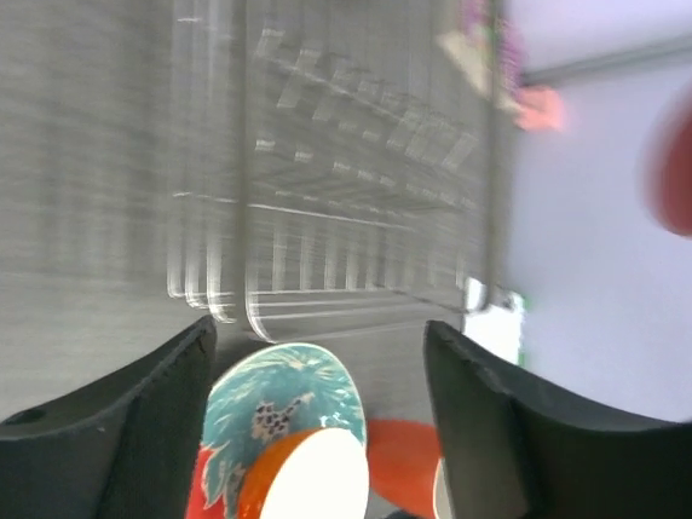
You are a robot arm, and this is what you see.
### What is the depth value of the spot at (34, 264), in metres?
0.248 m

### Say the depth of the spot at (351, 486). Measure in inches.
14.0 in

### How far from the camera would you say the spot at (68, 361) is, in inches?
10.3 in

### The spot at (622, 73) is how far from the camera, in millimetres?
815 mm

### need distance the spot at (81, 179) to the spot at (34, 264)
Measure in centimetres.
5.4 cm

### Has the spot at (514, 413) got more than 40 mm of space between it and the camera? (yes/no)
yes

